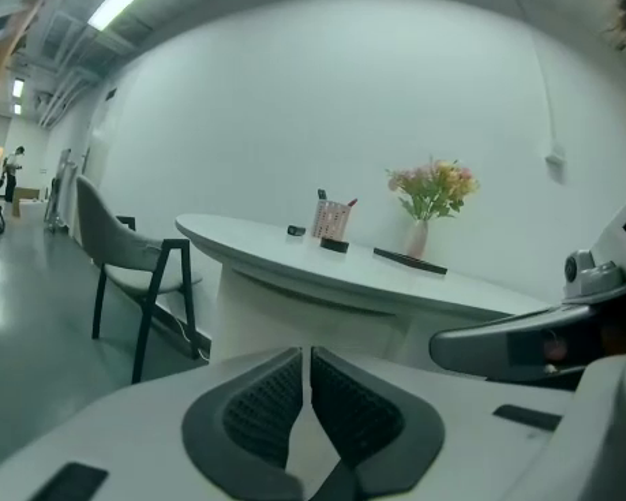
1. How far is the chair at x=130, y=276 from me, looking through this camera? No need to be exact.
About 70 centimetres from the camera.
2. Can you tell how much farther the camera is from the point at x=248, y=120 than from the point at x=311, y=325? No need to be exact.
That's about 66 centimetres.
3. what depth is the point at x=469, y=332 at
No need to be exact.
About 11 centimetres.
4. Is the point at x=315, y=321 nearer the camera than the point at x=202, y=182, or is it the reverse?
The closer one is the point at x=315, y=321.
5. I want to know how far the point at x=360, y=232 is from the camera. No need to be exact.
The point at x=360, y=232 sits about 78 centimetres away.
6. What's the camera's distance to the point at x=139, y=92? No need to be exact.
Approximately 128 centimetres.
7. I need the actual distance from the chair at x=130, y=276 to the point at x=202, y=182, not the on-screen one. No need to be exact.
They're about 60 centimetres apart.
